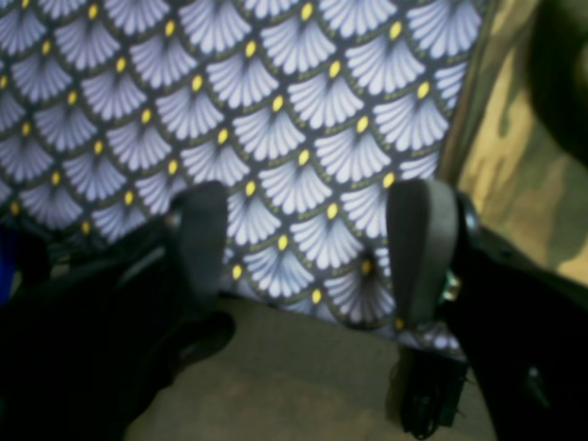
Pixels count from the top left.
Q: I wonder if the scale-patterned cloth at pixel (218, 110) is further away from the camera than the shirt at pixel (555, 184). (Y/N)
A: Y.
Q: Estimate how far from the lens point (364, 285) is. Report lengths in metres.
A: 0.150m.
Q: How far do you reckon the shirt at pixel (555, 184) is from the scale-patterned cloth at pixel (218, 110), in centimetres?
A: 14.7cm.
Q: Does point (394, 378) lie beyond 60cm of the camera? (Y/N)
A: Y.
